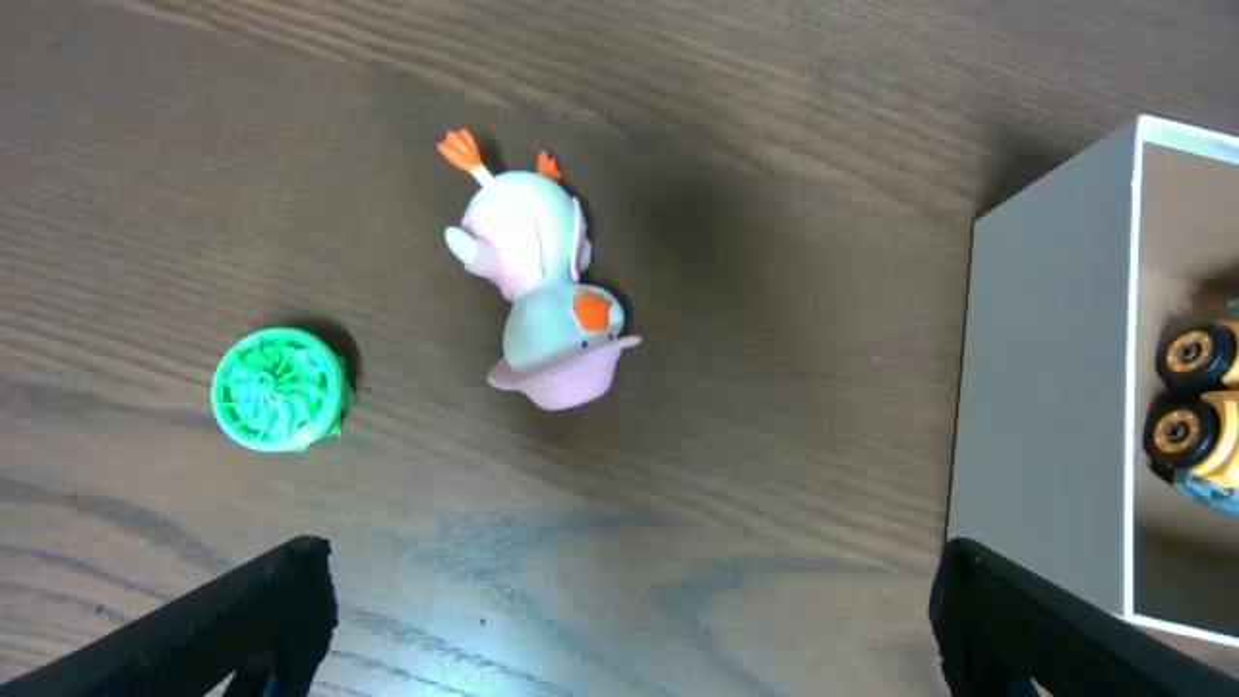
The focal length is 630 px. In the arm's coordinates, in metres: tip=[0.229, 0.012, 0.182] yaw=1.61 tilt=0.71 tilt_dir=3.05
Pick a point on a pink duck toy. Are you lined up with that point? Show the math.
Pink duck toy: pixel (517, 242)
Going straight down, the gripper lands at: (573, 528)
Error right in the image ≈ -0.028 m
Error up in the image ≈ 0.115 m
Image right, in the arm's axes = (cos(yaw), sin(yaw)) = (cos(1.61), sin(1.61)) = (-0.039, 0.999)
Image up, in the arm's axes = (-sin(yaw), cos(yaw)) = (-0.999, -0.039)
Move = error right × image right + error up × image up = -0.028 × (-0.039, 0.999) + 0.115 × (-0.999, -0.039) = (-0.114, -0.032) m
Target = tip + move = (0.229, 0.012) + (-0.114, -0.032) = (0.115, -0.020) m
Distance to move = √((-0.114)² + (-0.032)²) = 0.118 m
Lined up (within 0.02 m)? 0.118 ≥ 0.02, so no
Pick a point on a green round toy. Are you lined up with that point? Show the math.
Green round toy: pixel (281, 393)
Going straight down, the gripper lands at: (573, 528)
Error right in the image ≈ -0.122 m
Error up in the image ≈ 0.054 m
Image right, in the arm's axes = (cos(yaw), sin(yaw)) = (cos(1.61), sin(1.61)) = (-0.039, 0.999)
Image up, in the arm's axes = (-sin(yaw), cos(yaw)) = (-0.999, -0.039)
Move = error right × image right + error up × image up = -0.122 × (-0.039, 0.999) + 0.054 × (-0.999, -0.039) = (-0.049, -0.124) m
Target = tip + move = (0.229, 0.012) + (-0.049, -0.124) = (0.180, -0.112) m
Distance to move = √((-0.049)² + (-0.124)²) = 0.133 m
Lined up (within 0.02 m)? 0.133 ≥ 0.02, so no
